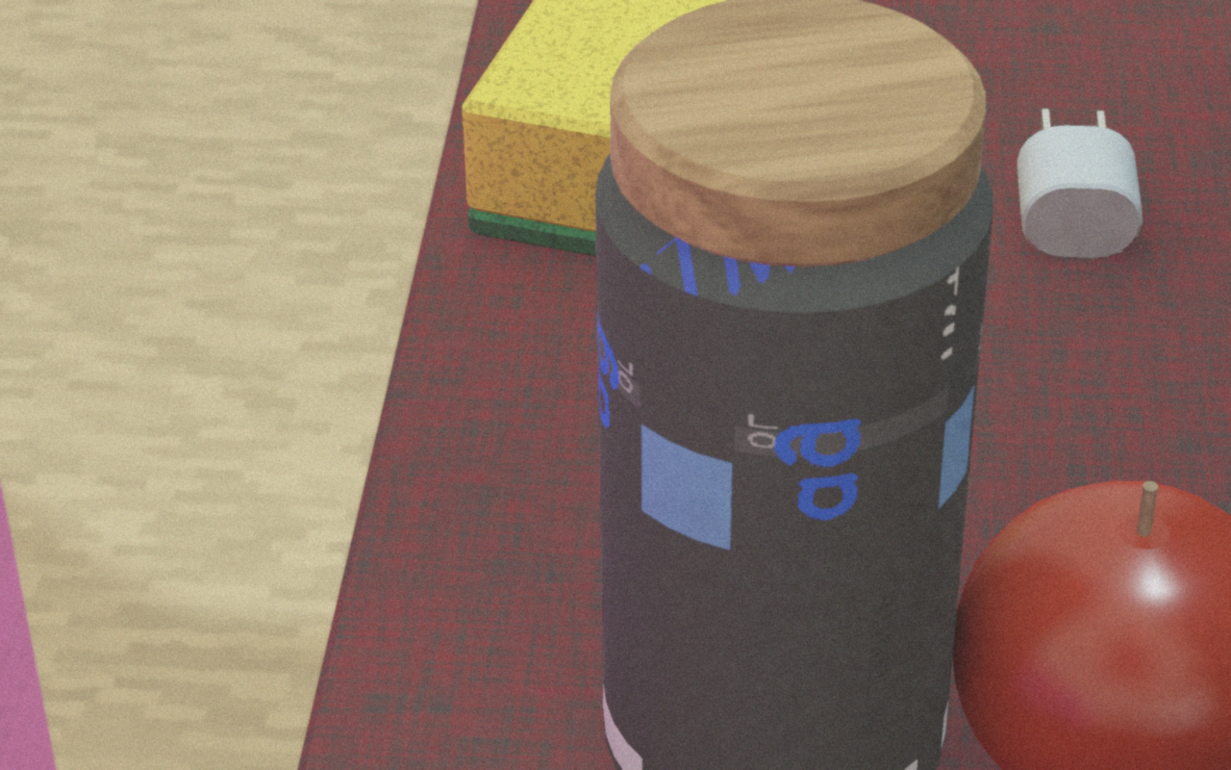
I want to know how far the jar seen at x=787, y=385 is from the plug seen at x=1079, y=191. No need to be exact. about 8 in
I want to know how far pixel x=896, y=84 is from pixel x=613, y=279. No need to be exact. about 2 in
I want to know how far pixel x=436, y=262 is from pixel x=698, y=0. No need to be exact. about 3 in
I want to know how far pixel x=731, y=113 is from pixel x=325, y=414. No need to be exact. about 61 in
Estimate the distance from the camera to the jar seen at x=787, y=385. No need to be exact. about 16 in
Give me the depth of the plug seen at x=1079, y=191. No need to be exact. about 24 in
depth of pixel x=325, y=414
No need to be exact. about 77 in
